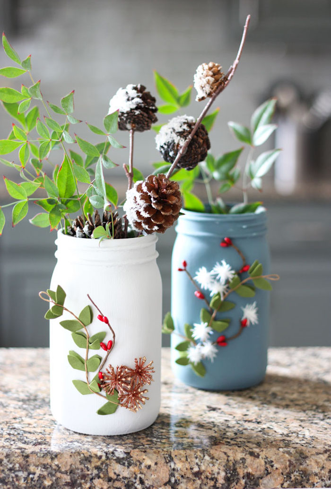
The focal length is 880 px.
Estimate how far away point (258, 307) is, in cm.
87.4
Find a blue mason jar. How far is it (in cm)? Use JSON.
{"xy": [188, 306], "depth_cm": 86.5}
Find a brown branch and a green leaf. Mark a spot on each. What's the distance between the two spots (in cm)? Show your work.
Brown branch: at (212, 99), depth ≈ 74.6 cm
Green leaf: at (263, 114), depth ≈ 91.1 cm
Difference across the image ≈ 6.3 cm
Depth difference = 91.1 − 74.6 = 16.5 cm
Straight-line distance = √(difference across the image² + depth difference²) = √(6.3² + 16.5²) = 17.7 cm
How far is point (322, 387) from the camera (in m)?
0.886
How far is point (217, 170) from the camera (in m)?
0.912
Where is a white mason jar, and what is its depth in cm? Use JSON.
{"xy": [126, 316], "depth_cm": 75.0}
